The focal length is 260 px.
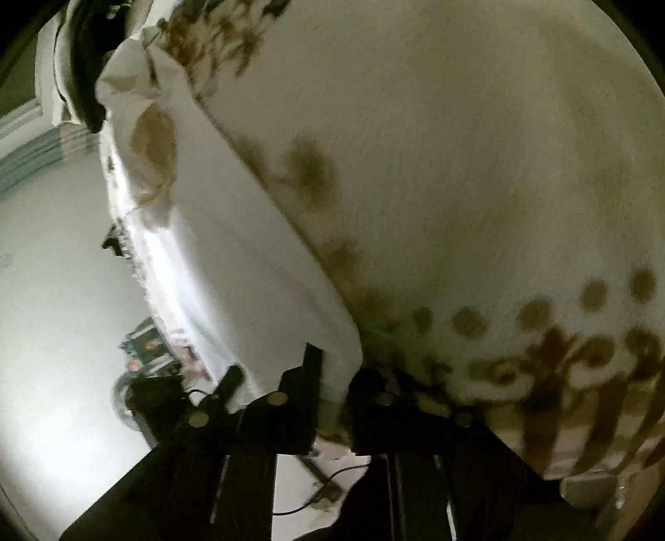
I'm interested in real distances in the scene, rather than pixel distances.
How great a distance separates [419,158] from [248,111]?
75 millimetres

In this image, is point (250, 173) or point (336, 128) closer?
point (336, 128)

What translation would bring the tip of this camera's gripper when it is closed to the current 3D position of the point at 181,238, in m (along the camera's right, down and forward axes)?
(-0.095, -0.065, 0.012)

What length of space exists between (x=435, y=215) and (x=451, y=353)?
49mm

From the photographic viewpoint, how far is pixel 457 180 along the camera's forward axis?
59mm

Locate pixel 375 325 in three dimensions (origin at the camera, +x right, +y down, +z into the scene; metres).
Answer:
(0.018, 0.016, 0.098)

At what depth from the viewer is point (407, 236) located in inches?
2.95

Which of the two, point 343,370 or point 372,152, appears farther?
point 343,370

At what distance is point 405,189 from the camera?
69mm

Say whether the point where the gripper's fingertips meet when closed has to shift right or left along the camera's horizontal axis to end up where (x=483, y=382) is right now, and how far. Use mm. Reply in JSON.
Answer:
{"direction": "right", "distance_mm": 56}

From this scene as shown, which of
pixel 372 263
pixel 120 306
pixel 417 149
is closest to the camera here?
pixel 417 149

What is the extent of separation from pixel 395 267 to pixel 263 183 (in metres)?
0.064

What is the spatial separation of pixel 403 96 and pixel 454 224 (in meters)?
0.039

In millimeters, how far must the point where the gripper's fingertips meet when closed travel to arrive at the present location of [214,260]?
82

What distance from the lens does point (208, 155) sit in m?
0.109

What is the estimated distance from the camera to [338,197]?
8.3 centimetres

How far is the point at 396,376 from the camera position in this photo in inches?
3.85

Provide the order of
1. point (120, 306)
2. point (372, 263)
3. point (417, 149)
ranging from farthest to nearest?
point (120, 306) → point (372, 263) → point (417, 149)

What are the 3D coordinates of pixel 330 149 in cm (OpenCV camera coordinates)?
(0.0, -4.4, 7.7)

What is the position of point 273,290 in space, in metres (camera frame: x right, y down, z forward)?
(-0.026, 0.003, 0.116)

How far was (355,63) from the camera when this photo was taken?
57 millimetres

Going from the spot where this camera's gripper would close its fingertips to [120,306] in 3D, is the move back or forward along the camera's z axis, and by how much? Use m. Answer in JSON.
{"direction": "forward", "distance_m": 1.268}

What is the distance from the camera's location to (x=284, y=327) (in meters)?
0.120

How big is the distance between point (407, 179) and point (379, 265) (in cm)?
3.0

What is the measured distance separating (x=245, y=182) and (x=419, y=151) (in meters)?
0.076

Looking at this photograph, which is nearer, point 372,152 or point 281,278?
point 372,152

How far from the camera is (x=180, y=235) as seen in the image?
141 mm
